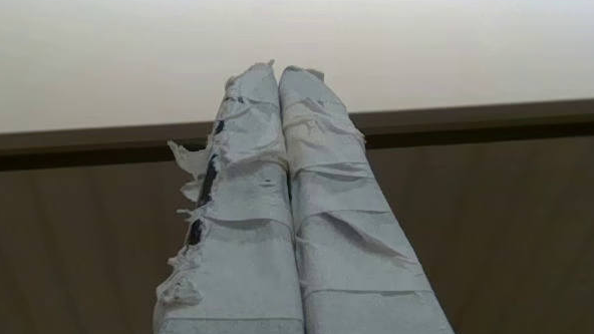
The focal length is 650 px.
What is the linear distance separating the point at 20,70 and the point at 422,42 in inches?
12.70

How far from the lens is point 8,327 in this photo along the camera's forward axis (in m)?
0.61

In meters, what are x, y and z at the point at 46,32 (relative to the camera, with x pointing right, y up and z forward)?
(-0.210, 0.113, 0.526)

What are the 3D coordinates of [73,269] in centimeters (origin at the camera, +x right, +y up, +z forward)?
(-19.4, -8.8, 55.6)

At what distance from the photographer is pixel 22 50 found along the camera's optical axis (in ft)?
1.67

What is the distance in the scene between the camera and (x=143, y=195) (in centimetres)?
49.9

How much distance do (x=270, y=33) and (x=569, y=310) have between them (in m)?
0.44

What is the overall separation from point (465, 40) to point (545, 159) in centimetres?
11.4

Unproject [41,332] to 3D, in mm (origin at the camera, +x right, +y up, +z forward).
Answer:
(-249, -161, 625)

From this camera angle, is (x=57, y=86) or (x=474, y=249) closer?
(x=57, y=86)

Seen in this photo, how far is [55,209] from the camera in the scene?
1.629 ft

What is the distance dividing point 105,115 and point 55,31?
122 millimetres

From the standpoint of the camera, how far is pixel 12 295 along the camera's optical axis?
1.882ft

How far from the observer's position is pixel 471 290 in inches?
26.44

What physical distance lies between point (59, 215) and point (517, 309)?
474 millimetres

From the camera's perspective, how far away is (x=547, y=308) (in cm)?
71.8

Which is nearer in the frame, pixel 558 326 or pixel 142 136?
pixel 142 136

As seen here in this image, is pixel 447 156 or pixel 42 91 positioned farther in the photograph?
pixel 447 156

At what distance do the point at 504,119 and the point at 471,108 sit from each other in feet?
0.16

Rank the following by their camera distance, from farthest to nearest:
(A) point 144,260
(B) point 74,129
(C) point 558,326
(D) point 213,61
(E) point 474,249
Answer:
1. (C) point 558,326
2. (E) point 474,249
3. (A) point 144,260
4. (D) point 213,61
5. (B) point 74,129

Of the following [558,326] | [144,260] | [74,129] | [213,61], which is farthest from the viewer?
[558,326]

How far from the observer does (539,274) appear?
2.193ft

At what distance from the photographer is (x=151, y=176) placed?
48.5 centimetres
